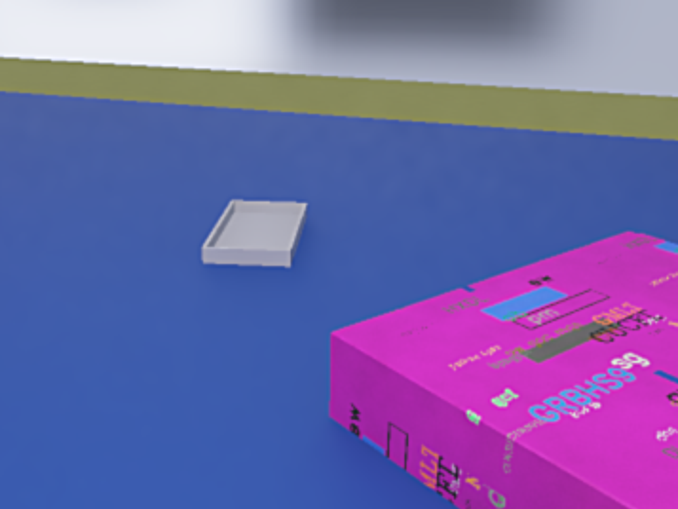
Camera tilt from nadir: 69°
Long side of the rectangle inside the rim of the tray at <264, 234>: 4.1 in
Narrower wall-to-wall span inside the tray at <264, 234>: 2.2 in
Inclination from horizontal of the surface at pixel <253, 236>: 0°
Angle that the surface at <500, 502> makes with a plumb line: 0°
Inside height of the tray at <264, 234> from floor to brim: 0.3 in
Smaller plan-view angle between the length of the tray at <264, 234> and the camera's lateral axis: 86°
